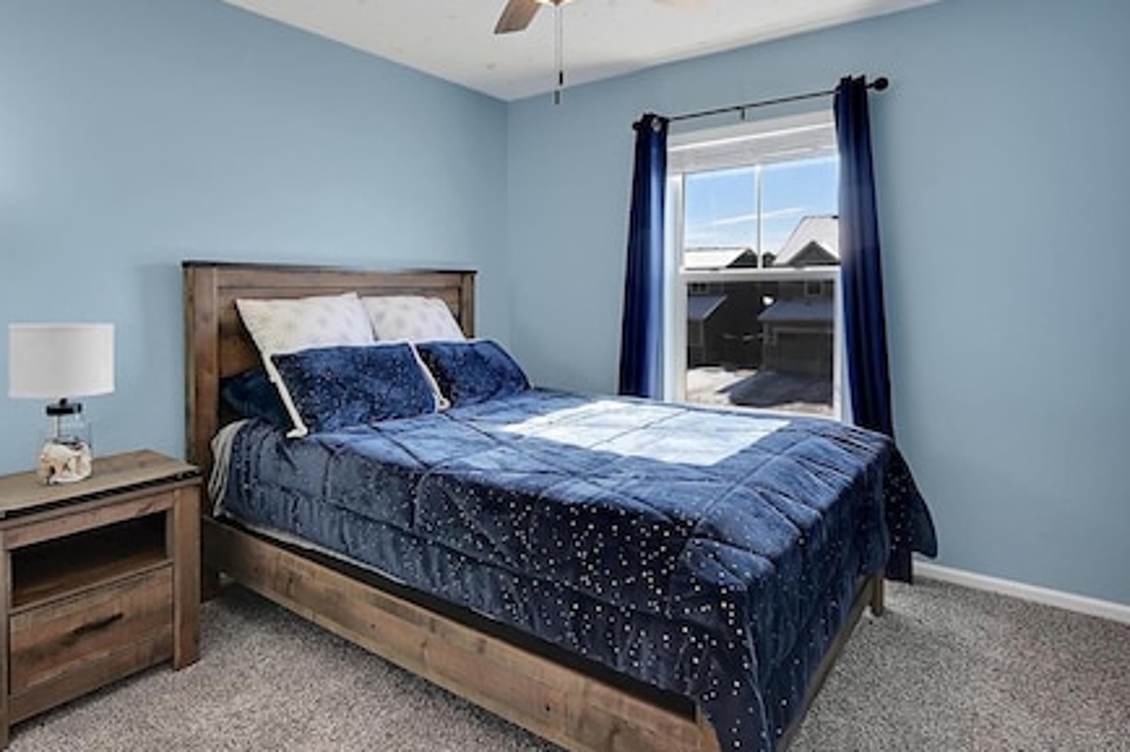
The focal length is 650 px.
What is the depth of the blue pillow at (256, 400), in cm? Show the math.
Endpoints: (255, 367), (284, 434)
Real span ≈ 30.5 cm
Span in pixels = √((284 − 255)² + (434 − 367)²) = 73 px
Depth = focal length × real span / span in pixels = 650 × 30.5 / 73 = 271.6 cm
